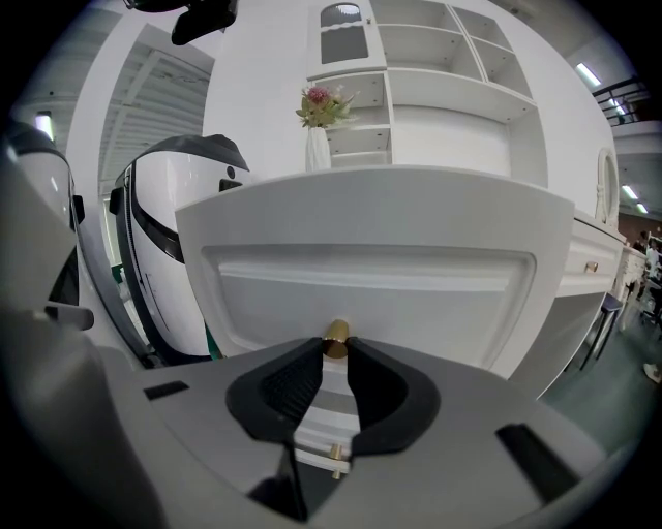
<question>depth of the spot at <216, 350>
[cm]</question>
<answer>38.8 cm</answer>
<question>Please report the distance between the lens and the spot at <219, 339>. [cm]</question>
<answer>16.0 cm</answer>
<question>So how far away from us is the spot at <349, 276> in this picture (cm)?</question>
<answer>10.9 cm</answer>
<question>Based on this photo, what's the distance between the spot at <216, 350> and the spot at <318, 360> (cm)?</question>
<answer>51.1 cm</answer>
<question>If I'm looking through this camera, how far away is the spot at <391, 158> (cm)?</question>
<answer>44.0 cm</answer>
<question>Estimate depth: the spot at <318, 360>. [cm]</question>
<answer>9.5 cm</answer>
